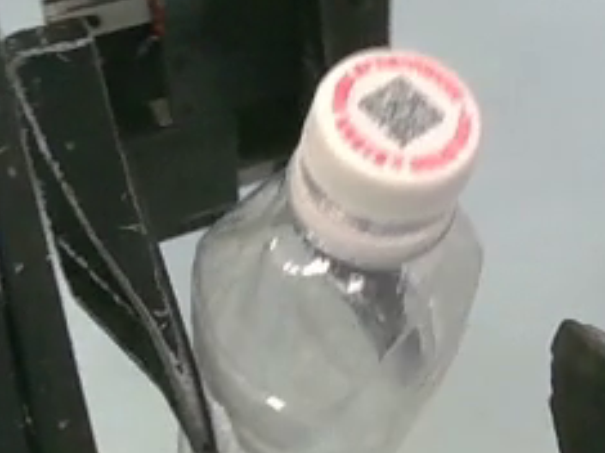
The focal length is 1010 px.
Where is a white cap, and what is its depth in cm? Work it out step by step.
Position in the image: (382, 168)
Endpoints: (349, 258), (420, 54)
Size in the image = √((420 − 349)² + (258 − 54)²) = 216 px
True size ≈ 3.7 cm
Distance from the camera = focal length × true size / size in the image = 1010 × 3.7 / 216 = 17.3 cm
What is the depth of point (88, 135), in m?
0.254
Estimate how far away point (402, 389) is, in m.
0.210
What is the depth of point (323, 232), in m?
0.176
